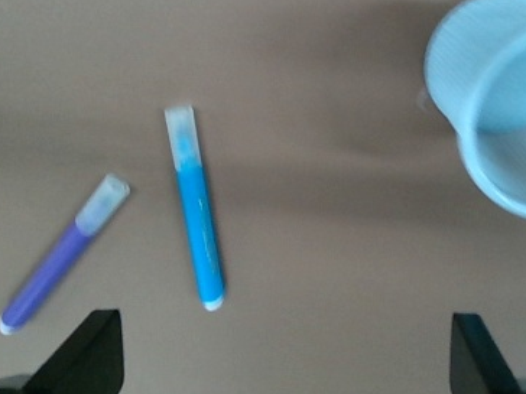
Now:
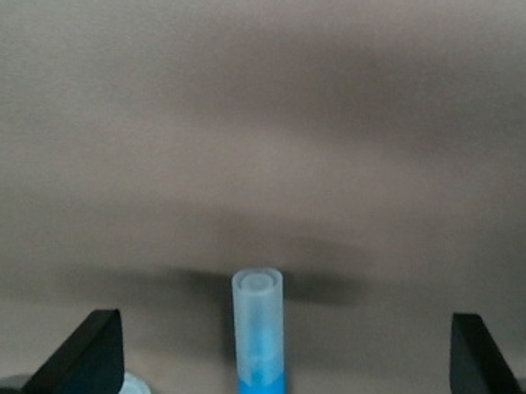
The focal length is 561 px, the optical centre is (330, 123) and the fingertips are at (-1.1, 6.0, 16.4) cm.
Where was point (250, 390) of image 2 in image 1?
[182, 175]
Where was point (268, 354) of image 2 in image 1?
[189, 153]
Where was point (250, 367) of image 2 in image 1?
[180, 162]
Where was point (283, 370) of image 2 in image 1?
[202, 166]
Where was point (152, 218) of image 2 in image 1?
[118, 80]
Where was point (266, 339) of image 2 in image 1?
[187, 144]
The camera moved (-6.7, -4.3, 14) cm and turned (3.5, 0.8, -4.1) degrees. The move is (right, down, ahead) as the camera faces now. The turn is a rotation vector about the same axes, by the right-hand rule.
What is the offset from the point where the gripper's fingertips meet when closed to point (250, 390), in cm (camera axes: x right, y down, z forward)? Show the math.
Match in image 1: (182, 175)
Lens distortion: small
With the camera's turn undone = (182, 175) rotated by (-3.5, -0.8, 4.1) degrees = (168, 199)
Shift in y = 199 - 390 = -191 px
Pixels from centre = 199 - 123 = 76 px
Depth = (focal length · move down - pixels from centre · move ahead) / shift = (561 · (-4.3) - 76 · 14) / (-191) = (-2412.3 - 1064) / (-191) = -3476.3 / (-191) = 18.2 cm
Right of the camera = (x - centre x) · depth / focal length = (250 - 330) · 18.2 / 561 = -2.6 cm
Down from the camera = (y - centre y) · depth / focal length = (390 - 123) · 18.2 / 561 = 8.7 cm
Offset = (right, down, depth) - fingertips = (-2.6, 8.7, 18.2) - (-1.1, 6.0, 16.4) = (-1.5, 2.7, 1.8) cm
If I closed now, would that point be between the fingertips? no
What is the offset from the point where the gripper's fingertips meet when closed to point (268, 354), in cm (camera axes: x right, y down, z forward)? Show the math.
Match in image 1: (189, 153)
Lens distortion: small
With the camera's turn undone = (189, 153) rotated by (-3.5, -0.8, 4.1) degrees = (177, 177)
Shift in y = 177 - 354 = -177 px
Pixels from centre = 177 - 123 = 54 px
Depth = (focal length · move down - pixels from centre · move ahead) / shift = (561 · (-4.3) - 54 · 14) / (-177) = (-2412.3 - 756) / (-177) = -3168.3 / (-177) = 17.9 cm
Right of the camera = (x - centre x) · depth / focal length = (268 - 330) · 17.9 / 561 = -2.0 cm
Down from the camera = (y - centre y) · depth / focal length = (354 - 123) · 17.9 / 561 = 7.4 cm
Offset = (right, down, depth) - fingertips = (-2.0, 7.4, 17.9) - (-1.1, 6.0, 16.4) = (-0.9, 1.4, 1.5) cm
If I closed now, would that point be between the fingertips? maybe
